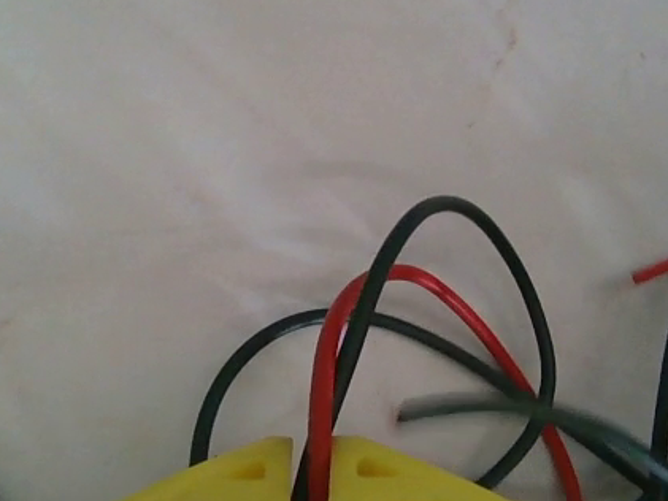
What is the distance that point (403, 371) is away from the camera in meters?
0.14

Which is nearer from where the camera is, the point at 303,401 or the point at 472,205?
the point at 303,401

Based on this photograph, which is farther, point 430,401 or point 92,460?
point 430,401

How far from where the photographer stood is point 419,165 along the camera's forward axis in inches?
6.01

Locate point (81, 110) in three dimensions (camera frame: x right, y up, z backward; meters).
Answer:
(-0.054, 0.030, -0.131)

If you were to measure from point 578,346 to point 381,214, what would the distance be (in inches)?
2.26

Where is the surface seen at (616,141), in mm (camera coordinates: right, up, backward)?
(77, 30, -173)

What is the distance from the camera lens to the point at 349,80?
0.502ft

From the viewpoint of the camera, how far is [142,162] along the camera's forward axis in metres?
0.13

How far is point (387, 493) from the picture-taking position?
74 millimetres

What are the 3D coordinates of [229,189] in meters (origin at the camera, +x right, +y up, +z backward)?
(-0.023, 0.013, -0.137)

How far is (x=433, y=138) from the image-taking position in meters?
0.16

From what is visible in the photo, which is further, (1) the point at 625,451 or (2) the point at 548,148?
(2) the point at 548,148

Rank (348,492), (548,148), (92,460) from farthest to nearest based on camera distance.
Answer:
(548,148)
(92,460)
(348,492)

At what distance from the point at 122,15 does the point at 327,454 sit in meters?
0.11

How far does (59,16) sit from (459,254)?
106mm

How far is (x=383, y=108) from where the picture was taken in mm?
154

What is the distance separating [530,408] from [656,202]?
0.235ft

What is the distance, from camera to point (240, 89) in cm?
14.4

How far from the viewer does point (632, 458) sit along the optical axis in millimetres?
139

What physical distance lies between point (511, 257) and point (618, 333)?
35 mm

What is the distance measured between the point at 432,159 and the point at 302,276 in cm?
4.5

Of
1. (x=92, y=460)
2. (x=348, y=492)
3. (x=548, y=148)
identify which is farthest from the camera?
(x=548, y=148)
